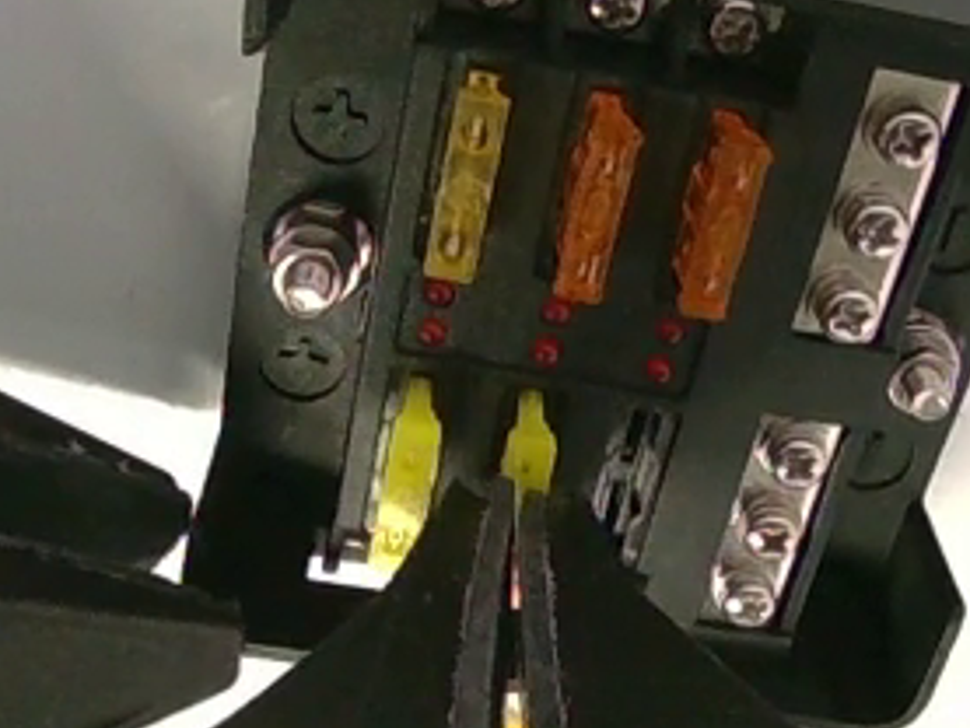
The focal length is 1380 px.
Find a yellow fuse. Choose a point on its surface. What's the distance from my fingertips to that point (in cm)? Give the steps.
Where the fingertips would meet: at (485, 508), depth ≈ 14.9 cm
Yellow fuse: at (477, 113), depth ≈ 13.3 cm
Ahead = object depth − fingertip depth = 13.3 − 14.9 = -1.6 cm
Right of the fingertips ≈ 0.0 cm
Down from the fingertips ≈ -4.0 cm
Total distance = √(ahead² + right² + down²) = √((-1.6)² + 0.0² + (-4.0)²) = 4.3 cm
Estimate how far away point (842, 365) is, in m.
0.146
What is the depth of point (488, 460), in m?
0.152
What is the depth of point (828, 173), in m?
0.136
